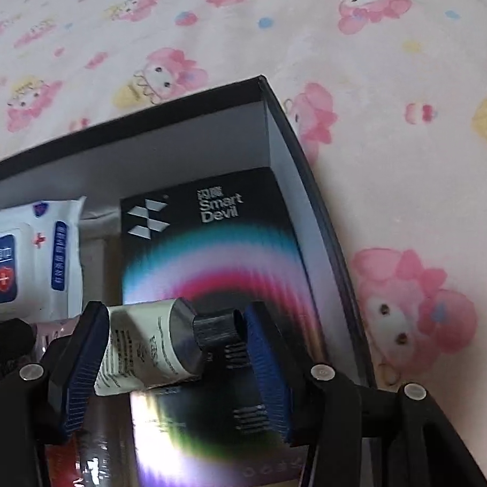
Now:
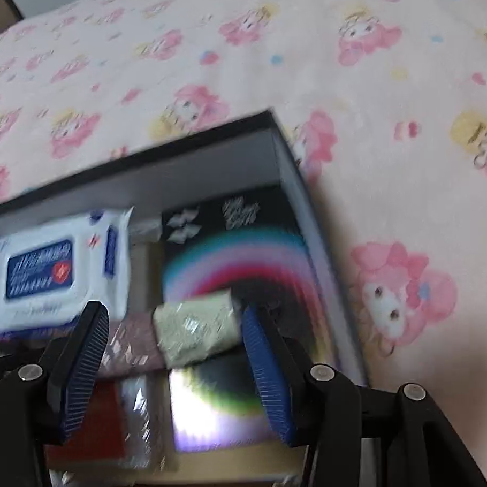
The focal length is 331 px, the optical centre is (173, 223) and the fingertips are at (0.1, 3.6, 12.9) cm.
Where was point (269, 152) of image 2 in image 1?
[258, 129]
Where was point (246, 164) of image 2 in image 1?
[229, 144]
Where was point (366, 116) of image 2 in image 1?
[372, 92]
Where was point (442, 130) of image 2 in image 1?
[462, 117]
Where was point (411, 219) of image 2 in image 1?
[426, 222]
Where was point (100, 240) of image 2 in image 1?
[47, 238]
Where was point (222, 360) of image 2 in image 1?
[190, 391]
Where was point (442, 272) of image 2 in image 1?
[461, 291]
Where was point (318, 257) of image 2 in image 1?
[315, 258]
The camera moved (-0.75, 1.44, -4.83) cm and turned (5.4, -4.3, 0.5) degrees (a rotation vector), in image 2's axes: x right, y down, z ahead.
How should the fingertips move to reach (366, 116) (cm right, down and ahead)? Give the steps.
Match in image 1: (372, 92)
Lens distortion: large, but it mostly cancels out here
With the camera's turn undone = (372, 92) rotated by (-5.4, 4.3, -0.5) degrees = (399, 120)
Shift in x = 399 - 366 = 33 px
Pixels from centre = 399 - 173 = 226 px
Depth = (focal length · move right - pixels from centre · move ahead) / shift = (331 · (-0.75) - 226 · (-4.83)) / 33 = (-248.25 - (-1091.58)) / 33 = 843.33 / 33 = 25.6 cm
Right of the camera ≈ 17.9 cm
Down from the camera ≈ -9.8 cm
Offset = (right, down, depth) - fingertips = (17.9, -9.8, 25.6) - (0.1, 3.6, 12.9) = (17.8, -13.4, 12.7) cm
Between the fingers? no
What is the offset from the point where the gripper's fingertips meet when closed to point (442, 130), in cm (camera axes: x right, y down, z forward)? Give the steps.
Match in image 1: (462, 117)
Lens distortion: too large to triangulate
Estimated depth ≈ 18.7 cm
Right of the camera ≈ 21.0 cm
Down from the camera ≈ -7.3 cm
Offset = (right, down, depth) - fingertips = (21.0, -7.3, 18.7) - (0.1, 3.6, 12.9) = (20.9, -10.9, 5.8) cm
Between the fingers? no
